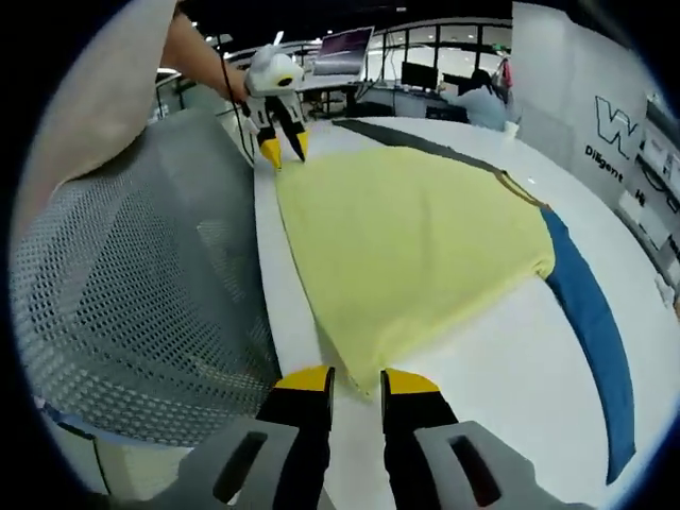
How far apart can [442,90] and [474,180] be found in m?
2.24

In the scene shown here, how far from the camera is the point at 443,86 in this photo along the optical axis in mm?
1745

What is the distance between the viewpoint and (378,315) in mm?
163

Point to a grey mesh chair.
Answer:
(138, 287)

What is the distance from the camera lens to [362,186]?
289 mm

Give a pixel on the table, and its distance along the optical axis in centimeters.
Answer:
(479, 361), 13.5 centimeters

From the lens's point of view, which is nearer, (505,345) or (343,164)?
(505,345)

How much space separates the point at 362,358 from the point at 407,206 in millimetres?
188

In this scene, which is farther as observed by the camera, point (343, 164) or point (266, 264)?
point (343, 164)

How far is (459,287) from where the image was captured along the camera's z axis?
0.18 m

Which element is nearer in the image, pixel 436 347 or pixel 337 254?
pixel 436 347

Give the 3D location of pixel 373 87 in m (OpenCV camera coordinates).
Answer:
(0.262, -2.278, 2.194)

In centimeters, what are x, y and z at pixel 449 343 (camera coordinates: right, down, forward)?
(7.1, 5.7, 14.7)

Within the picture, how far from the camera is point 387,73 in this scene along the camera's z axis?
12.380 ft

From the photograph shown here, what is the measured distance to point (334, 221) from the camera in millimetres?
237

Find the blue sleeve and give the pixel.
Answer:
[590, 318]

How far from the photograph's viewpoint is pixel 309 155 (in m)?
0.37

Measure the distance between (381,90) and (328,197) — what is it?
2.77 m

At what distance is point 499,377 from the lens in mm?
125

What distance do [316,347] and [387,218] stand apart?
0.16 m
